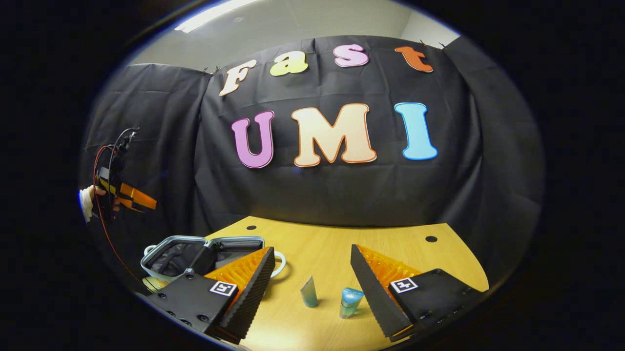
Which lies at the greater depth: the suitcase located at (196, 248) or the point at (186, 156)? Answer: point at (186, 156)
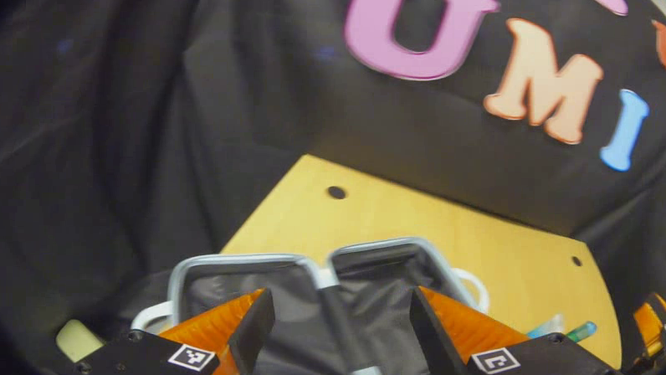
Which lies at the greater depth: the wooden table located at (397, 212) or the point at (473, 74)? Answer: wooden table located at (397, 212)
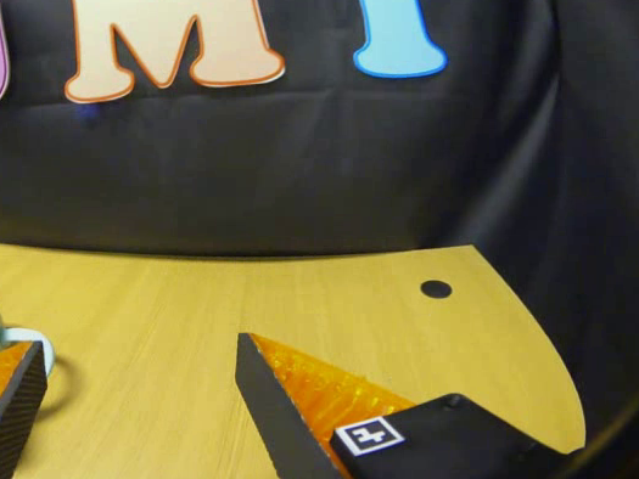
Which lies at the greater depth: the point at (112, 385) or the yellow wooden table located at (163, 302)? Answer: yellow wooden table located at (163, 302)
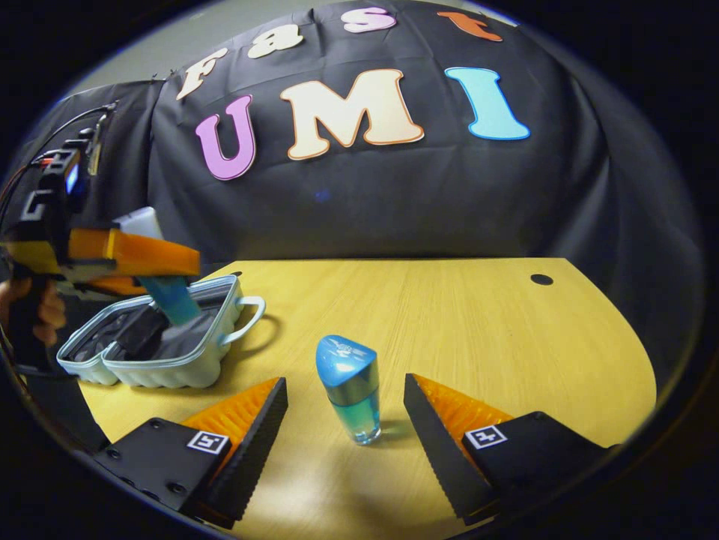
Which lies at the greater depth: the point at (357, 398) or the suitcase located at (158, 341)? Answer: suitcase located at (158, 341)
